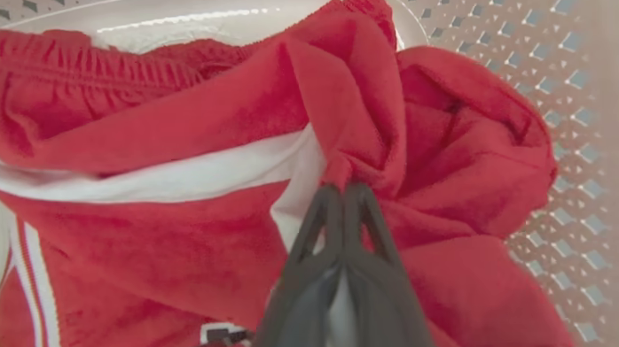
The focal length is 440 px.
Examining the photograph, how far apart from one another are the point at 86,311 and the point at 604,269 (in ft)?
0.594

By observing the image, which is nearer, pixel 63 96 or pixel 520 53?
pixel 63 96

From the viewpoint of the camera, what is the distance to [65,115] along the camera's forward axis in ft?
0.473

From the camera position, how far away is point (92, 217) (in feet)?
0.472

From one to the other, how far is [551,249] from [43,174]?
188mm

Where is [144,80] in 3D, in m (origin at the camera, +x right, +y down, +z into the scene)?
(-0.055, -0.031, 0.152)

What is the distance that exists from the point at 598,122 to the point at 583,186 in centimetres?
2.6

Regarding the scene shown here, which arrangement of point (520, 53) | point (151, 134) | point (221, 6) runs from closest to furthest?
point (151, 134) < point (520, 53) < point (221, 6)

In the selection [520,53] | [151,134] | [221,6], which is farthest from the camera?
[221,6]

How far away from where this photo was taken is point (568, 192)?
0.543 ft

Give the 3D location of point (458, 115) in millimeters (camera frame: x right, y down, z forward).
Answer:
(55, -21, 158)

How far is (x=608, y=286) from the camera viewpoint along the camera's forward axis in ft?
0.482

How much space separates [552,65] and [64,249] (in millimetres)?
184

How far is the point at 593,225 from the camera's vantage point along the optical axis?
0.155 metres

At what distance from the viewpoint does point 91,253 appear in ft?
0.469

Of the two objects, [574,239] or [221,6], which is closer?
[574,239]

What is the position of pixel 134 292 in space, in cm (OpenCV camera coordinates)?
(-5.5, 3.8, 14.3)

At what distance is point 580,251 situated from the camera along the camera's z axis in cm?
16.1

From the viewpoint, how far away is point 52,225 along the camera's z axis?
0.142m

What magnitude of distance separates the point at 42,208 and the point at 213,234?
0.052 metres

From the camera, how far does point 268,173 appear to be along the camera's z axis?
144 mm
